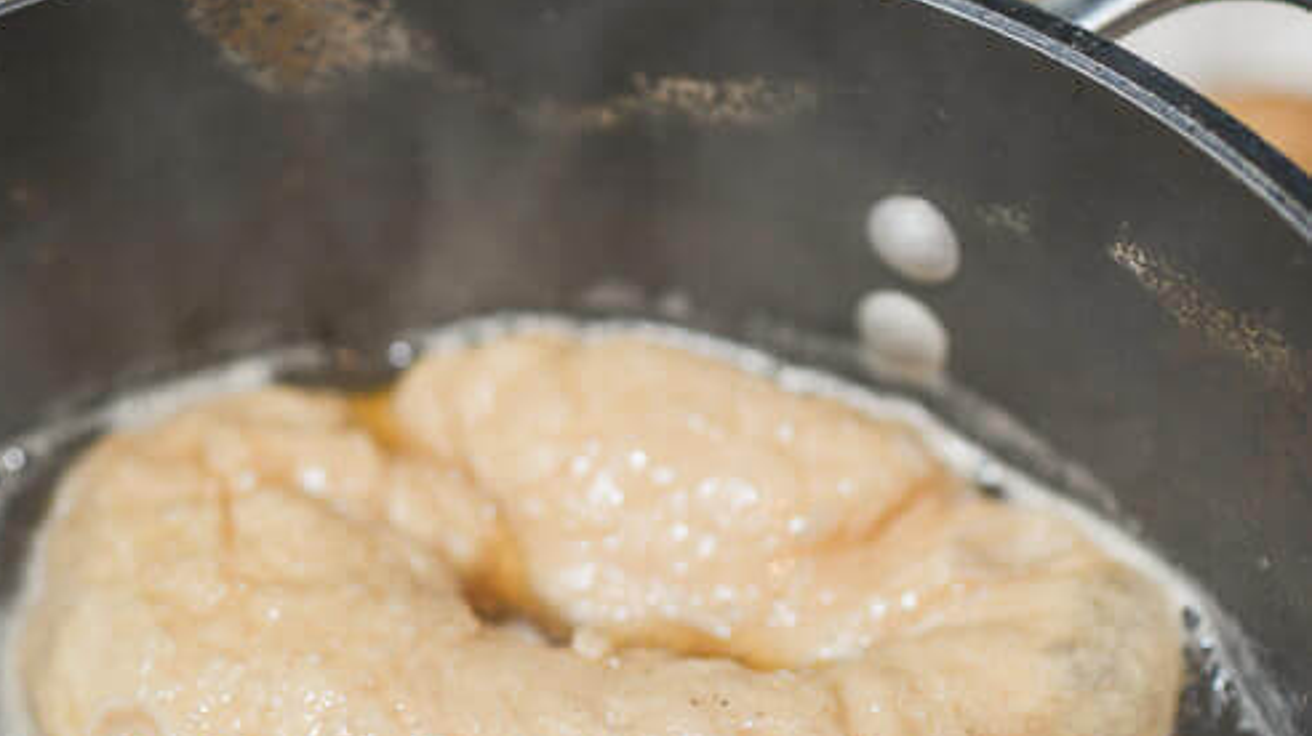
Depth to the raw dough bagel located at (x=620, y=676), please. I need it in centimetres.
35.9 centimetres.
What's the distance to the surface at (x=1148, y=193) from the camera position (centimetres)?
34.8 centimetres.
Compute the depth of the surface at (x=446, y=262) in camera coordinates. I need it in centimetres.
40.7 centimetres.
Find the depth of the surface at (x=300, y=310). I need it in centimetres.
41.0 centimetres.
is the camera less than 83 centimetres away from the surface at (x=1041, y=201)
Yes.
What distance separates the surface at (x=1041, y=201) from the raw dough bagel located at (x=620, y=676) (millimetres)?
67 millimetres.
